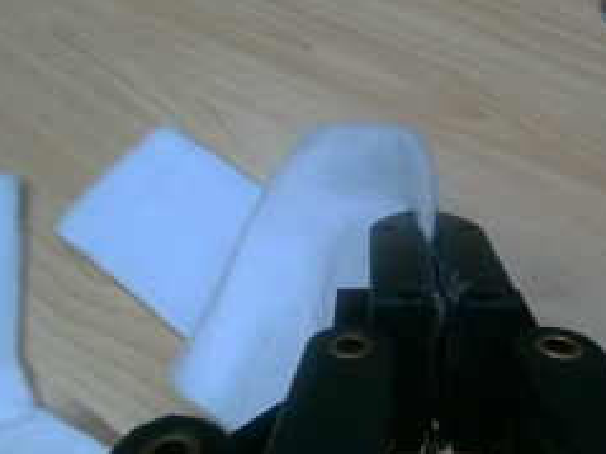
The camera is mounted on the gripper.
Guess how far pixel x=166, y=143 is from the lens.
Options: 6.1 cm | 27.0 cm | 57.0 cm | 12.8 cm
27.0 cm
So how far away from us is pixel x=204, y=173 in this picture?
Options: 13.5 cm | 26.0 cm | 50.0 cm | 7.1 cm
26.0 cm
Determine whether pixel x=135, y=363 is located at a distance greater than 30 cm from the camera.
Options: No | Yes
No
Compare the depth of pixel x=29, y=402 and pixel x=320, y=123. Which is farther?
Options: pixel x=320, y=123 | pixel x=29, y=402
pixel x=320, y=123
